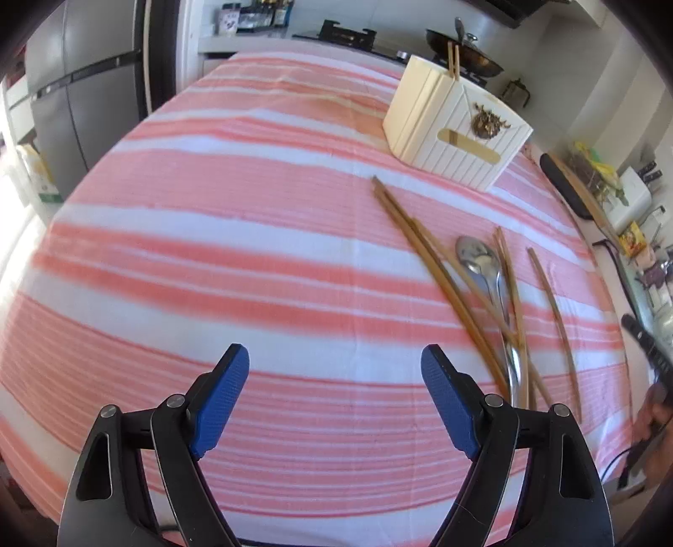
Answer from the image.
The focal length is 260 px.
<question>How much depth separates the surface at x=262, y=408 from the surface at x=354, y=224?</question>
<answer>About 0.087 m</answer>
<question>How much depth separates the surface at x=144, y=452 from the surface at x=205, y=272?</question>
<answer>About 0.068 m</answer>
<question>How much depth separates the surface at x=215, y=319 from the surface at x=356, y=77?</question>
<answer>About 0.326 m</answer>
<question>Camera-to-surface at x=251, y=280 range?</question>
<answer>About 0.162 m</answer>
